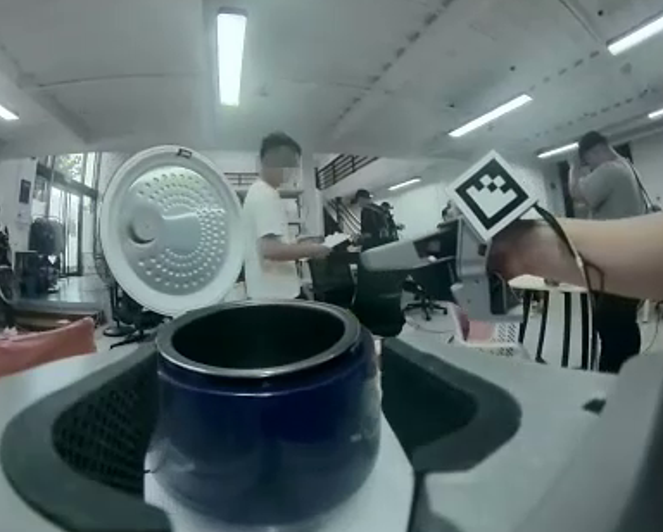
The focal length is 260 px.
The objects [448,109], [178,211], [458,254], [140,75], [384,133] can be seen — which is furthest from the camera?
[384,133]

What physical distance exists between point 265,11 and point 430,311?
4015 mm

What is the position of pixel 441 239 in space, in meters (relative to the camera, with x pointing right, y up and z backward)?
(0.115, 0.025, -0.272)

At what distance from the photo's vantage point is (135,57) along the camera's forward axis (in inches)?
55.25

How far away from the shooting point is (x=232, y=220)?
0.457m

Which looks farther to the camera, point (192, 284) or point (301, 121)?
point (301, 121)

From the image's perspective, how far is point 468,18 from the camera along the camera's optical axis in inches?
60.17

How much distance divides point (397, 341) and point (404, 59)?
2966 millimetres

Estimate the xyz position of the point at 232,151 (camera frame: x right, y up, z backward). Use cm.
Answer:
(-161.0, 190.0, -379.5)

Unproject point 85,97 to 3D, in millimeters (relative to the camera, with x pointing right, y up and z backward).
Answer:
(-2672, 1812, -1663)

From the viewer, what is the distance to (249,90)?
92.88 inches

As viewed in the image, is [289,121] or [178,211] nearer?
[178,211]

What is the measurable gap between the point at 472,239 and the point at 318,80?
290.8cm

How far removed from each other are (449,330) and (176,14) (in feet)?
13.441

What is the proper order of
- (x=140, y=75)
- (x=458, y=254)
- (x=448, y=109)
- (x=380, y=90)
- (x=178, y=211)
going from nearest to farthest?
(x=458, y=254), (x=178, y=211), (x=140, y=75), (x=380, y=90), (x=448, y=109)

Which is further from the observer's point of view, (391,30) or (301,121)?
(301,121)

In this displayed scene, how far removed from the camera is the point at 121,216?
265 mm

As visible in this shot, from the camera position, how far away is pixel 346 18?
1.540 meters

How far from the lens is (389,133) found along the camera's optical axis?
3.976 metres

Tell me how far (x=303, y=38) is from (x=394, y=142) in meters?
2.949

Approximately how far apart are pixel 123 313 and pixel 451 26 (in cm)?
394.8

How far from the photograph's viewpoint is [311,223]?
390.0 cm

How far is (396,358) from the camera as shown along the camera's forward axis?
0.284 ft
